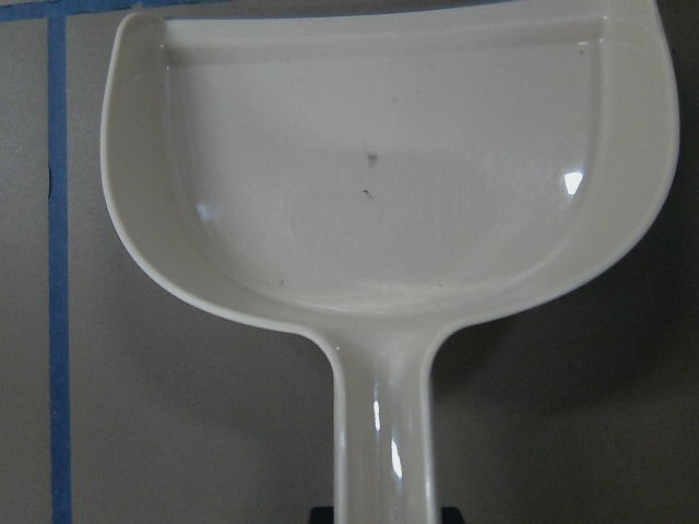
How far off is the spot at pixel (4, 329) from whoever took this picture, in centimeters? 25.2
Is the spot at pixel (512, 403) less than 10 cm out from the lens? Nope
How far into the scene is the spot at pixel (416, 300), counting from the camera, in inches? 8.8
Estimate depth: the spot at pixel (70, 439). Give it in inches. 9.7
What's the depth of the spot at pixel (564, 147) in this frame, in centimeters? 23.2
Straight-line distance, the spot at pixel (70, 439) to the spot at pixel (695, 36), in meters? 0.373
